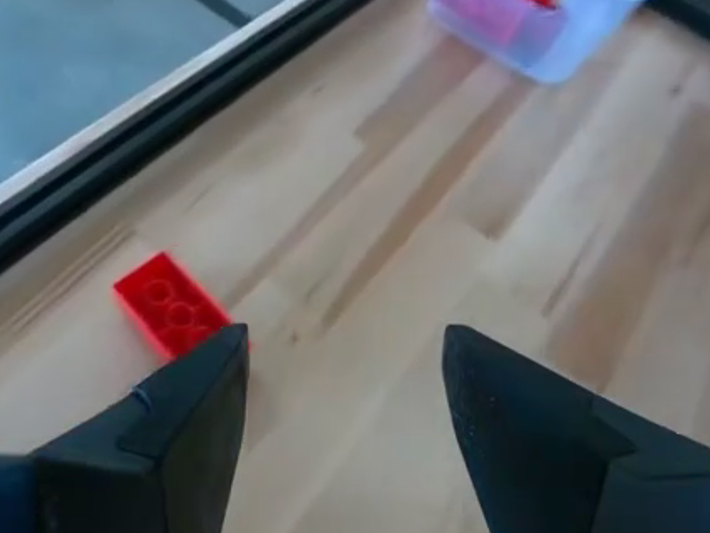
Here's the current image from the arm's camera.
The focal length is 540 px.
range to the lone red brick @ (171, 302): 0.247 m
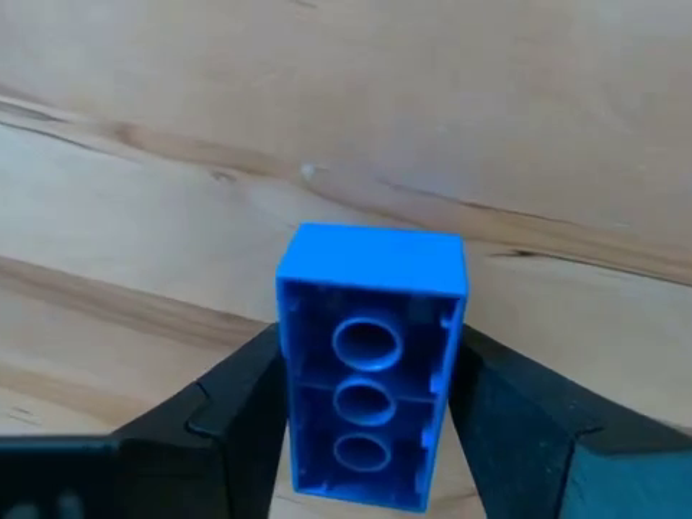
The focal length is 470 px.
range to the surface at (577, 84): 0.076 m
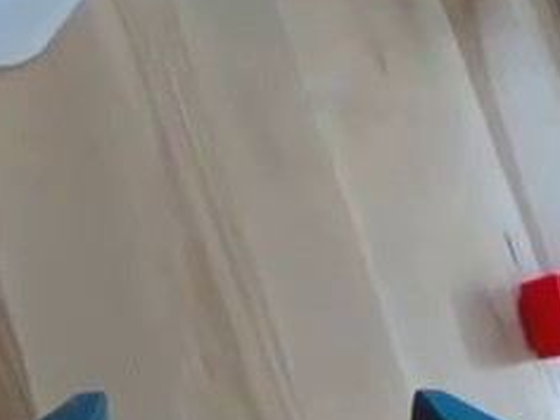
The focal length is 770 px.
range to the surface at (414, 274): 0.303 m
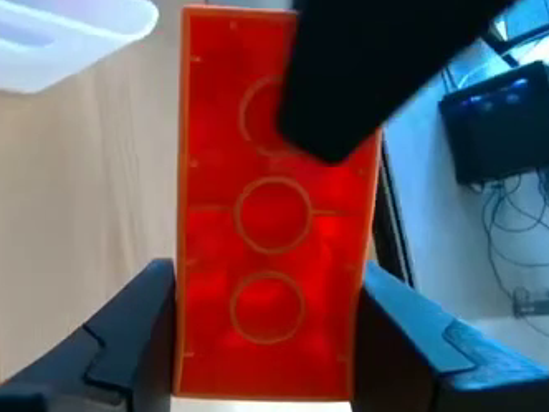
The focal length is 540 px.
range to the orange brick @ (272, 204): 0.085 m
